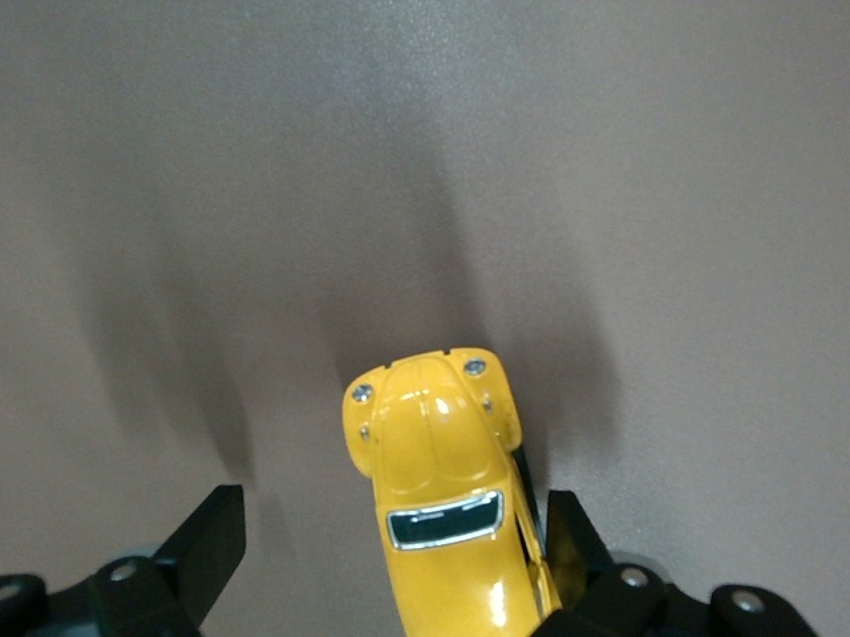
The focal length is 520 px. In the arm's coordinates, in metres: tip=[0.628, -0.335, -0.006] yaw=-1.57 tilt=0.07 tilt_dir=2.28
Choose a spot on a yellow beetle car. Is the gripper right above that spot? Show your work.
Yellow beetle car: at (432, 427)
Going straight down, the gripper lands at: (396, 518)
Error right in the image ~ 0.014 m
Error up in the image ~ 0.041 m
Image right, in the arm's axes = (cos(yaw), sin(yaw)) = (cos(-1.57), sin(-1.57)) = (0.001, -1.000)
Image up, in the arm's axes = (-sin(yaw), cos(yaw)) = (1.000, 0.001)
Move = error right * image right + error up * image up = 0.014 * (0.001, -1.000) + 0.041 * (1.000, 0.001) = (0.041, -0.014) m
Goal = tip + move = (0.628, -0.335) + (0.041, -0.014) = (0.669, -0.349) m
Distance to move = sqrt(0.041**2 + (-0.014)**2) = 0.043 m
Lined up (within 0.02 m)? 0.043 >= 0.02, so no
